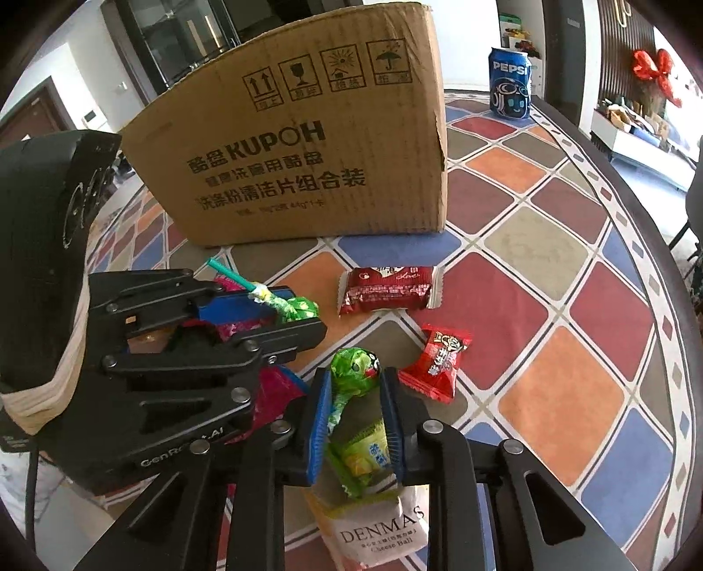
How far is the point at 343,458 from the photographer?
108mm

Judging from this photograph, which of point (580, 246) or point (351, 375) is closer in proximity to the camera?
point (351, 375)

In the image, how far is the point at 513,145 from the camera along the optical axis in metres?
0.227

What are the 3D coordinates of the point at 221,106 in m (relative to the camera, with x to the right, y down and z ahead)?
(-0.073, -0.107, 0.105)

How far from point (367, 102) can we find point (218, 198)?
0.127 m

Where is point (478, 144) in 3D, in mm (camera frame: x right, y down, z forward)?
(134, -172, 237)

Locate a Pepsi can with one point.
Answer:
(509, 84)

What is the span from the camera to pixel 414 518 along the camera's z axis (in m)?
0.075

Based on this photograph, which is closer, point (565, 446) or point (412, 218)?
point (565, 446)

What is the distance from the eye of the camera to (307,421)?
0.256ft

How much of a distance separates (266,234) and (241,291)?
0.261ft

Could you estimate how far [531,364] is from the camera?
0.119 metres

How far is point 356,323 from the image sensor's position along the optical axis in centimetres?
15.6

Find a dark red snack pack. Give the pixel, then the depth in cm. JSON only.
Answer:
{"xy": [389, 289], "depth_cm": 14.3}

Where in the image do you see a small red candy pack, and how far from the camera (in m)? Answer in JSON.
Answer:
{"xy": [437, 363], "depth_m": 0.116}

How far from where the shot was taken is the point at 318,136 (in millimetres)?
122

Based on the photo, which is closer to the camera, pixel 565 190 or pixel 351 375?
pixel 351 375

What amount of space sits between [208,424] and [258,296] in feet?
0.250

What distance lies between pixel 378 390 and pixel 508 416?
0.068 meters

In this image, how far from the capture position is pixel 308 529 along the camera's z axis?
9.8cm

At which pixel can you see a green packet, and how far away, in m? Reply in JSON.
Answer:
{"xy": [365, 456], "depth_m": 0.103}
